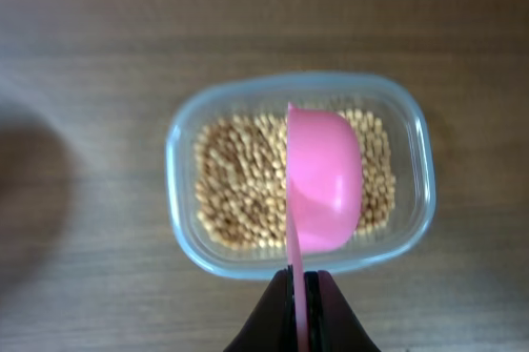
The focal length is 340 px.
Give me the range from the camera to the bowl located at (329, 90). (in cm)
21.4 cm
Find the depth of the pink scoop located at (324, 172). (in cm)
14.0 cm
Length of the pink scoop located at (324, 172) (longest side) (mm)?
63 mm
